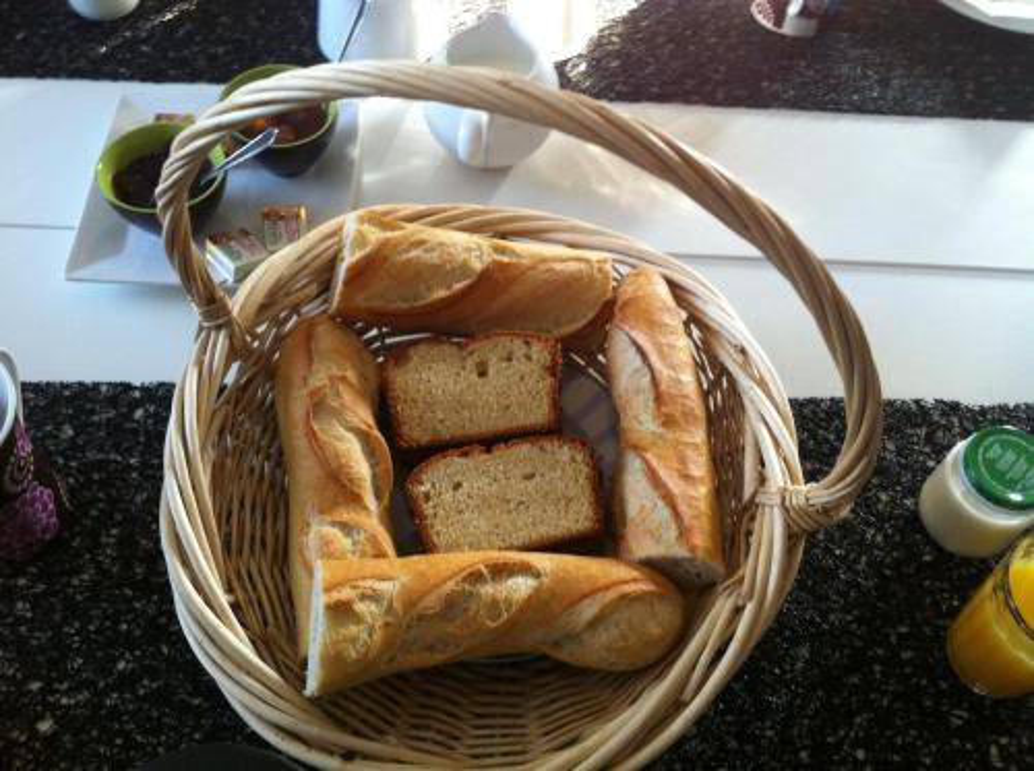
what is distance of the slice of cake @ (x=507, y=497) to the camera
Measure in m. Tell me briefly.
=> Roughly 0.817 m.
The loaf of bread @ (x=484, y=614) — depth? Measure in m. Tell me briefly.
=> 0.737 m.
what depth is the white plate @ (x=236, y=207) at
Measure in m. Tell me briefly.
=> Approximately 0.927 m.
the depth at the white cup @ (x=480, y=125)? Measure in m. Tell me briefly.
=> The camera is 0.925 m from the white cup @ (x=480, y=125).
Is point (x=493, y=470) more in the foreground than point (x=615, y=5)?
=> yes
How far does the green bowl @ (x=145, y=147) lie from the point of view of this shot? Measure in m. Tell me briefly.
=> Estimated at 0.919 m.
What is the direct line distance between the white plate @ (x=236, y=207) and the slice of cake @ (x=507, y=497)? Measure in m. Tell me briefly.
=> Approximately 0.266 m.
